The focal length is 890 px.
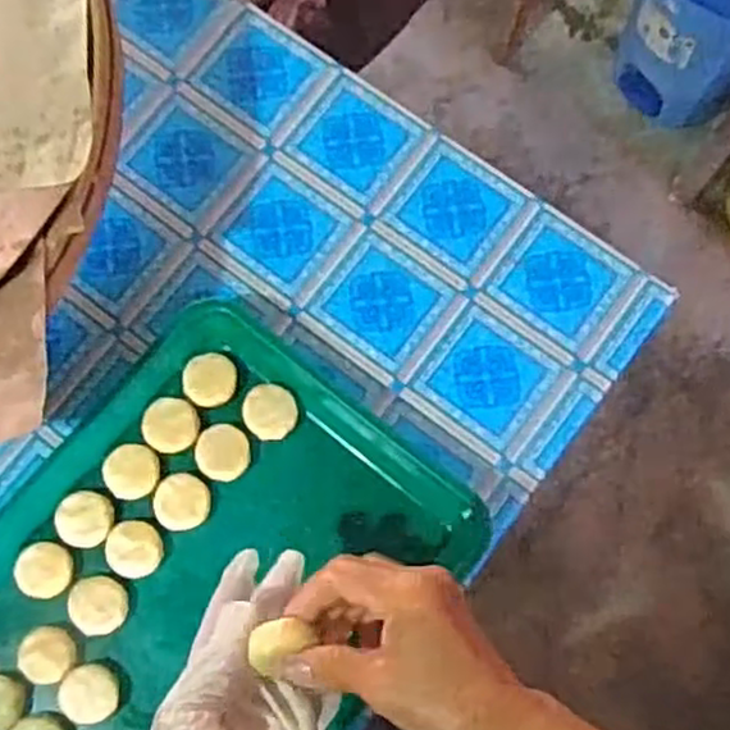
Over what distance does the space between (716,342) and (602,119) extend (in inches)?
16.78

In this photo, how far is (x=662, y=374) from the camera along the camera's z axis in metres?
1.40

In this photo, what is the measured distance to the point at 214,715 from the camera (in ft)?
1.37

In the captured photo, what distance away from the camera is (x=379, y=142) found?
727 mm

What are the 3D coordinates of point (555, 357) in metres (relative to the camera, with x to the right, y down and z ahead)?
(0.142, -0.004, 0.678)

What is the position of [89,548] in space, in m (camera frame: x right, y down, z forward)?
(-0.199, 0.133, 0.630)

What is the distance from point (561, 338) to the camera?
0.68 metres

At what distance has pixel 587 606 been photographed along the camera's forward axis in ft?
4.35

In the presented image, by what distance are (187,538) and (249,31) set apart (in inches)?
16.51

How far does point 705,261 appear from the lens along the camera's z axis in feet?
4.77

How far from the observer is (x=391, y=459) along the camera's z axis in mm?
649

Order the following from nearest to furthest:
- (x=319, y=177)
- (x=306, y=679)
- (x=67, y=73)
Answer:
(x=306, y=679), (x=67, y=73), (x=319, y=177)

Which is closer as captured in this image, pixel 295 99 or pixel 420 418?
pixel 420 418

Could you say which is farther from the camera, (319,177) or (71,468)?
(319,177)

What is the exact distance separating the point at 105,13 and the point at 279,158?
179mm

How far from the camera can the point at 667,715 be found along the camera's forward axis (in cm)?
129.0

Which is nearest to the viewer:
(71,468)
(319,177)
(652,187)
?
(71,468)

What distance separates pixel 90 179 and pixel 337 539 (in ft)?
0.96

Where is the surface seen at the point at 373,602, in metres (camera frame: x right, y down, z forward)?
(0.004, 0.115, 0.423)

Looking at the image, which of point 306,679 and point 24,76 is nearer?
point 306,679

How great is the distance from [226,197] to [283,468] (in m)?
0.23

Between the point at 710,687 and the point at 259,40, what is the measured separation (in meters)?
1.09

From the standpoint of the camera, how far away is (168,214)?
713mm
